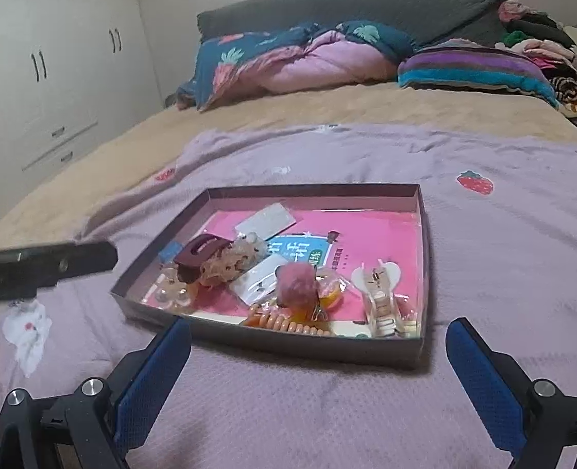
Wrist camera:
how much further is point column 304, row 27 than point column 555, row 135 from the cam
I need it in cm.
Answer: 72.0 centimeters.
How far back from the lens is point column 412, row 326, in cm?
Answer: 23.0 centimeters.
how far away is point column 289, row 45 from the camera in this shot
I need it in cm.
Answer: 118.0 centimeters.
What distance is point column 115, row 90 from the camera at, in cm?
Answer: 218.9 centimeters.
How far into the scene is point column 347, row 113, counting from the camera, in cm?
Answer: 81.4 centimeters.
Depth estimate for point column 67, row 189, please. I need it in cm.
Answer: 84.4 centimeters.
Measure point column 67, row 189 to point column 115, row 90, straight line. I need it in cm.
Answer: 187.2 centimeters.
